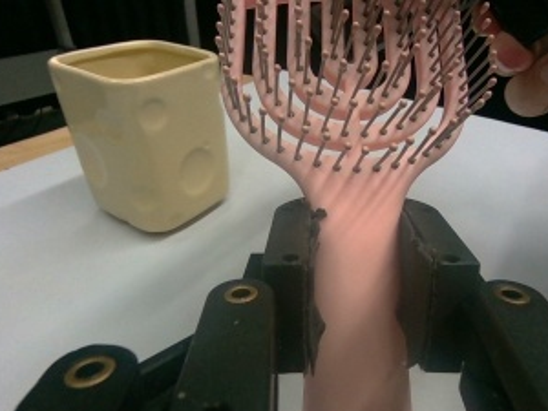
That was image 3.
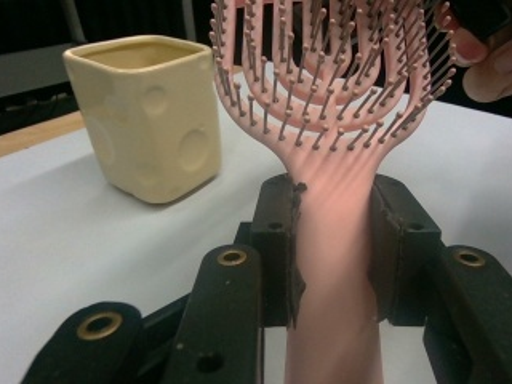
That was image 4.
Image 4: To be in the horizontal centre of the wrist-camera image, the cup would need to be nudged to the right.
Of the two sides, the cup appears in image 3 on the left.
